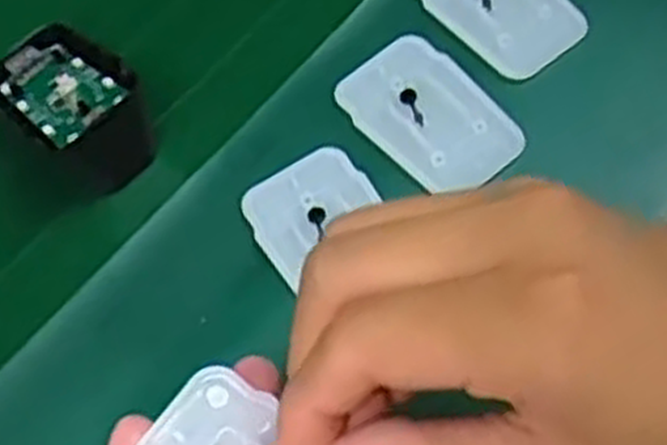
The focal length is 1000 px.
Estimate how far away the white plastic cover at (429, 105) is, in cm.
37.7
